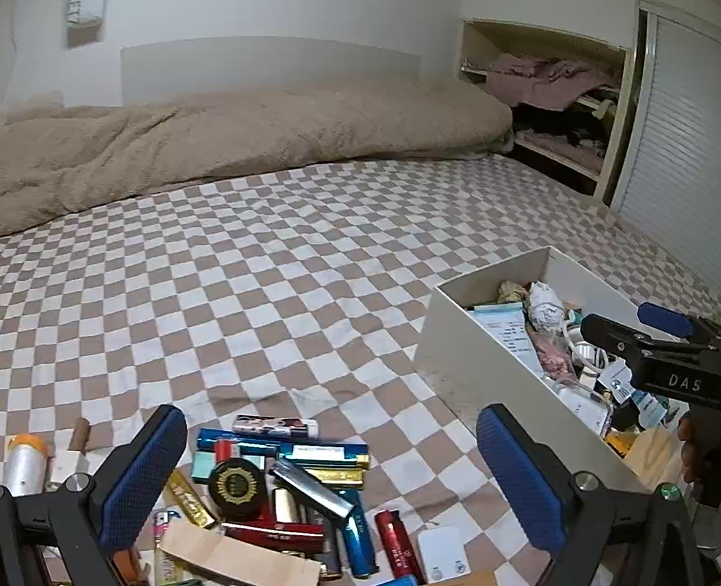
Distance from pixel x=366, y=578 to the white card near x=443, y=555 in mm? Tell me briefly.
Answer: Measured point to point, the white card near x=443, y=555 and pixel x=366, y=578 are 65 mm apart.
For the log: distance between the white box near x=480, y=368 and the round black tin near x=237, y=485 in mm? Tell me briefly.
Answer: From the white box near x=480, y=368 to the round black tin near x=237, y=485 it is 233 mm.
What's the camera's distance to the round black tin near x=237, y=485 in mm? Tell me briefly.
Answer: Looking through the camera, the round black tin near x=237, y=485 is about 229 mm away.
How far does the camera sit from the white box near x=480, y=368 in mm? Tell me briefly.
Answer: The camera sees the white box near x=480, y=368 at a depth of 303 mm.
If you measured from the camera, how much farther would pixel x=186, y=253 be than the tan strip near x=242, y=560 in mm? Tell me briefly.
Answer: Behind the tan strip near x=242, y=560, at a greater camera distance, sits pixel x=186, y=253, by 341 mm.
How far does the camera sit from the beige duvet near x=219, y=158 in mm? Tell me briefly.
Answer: The beige duvet near x=219, y=158 lies at roughly 781 mm from the camera.
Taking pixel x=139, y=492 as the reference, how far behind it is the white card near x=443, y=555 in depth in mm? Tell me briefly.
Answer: The front-to-back separation from pixel x=139, y=492 back to the white card near x=443, y=555 is 154 mm.
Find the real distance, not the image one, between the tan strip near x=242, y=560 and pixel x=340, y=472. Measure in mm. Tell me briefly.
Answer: The direct distance between the tan strip near x=242, y=560 and pixel x=340, y=472 works out to 118 mm.
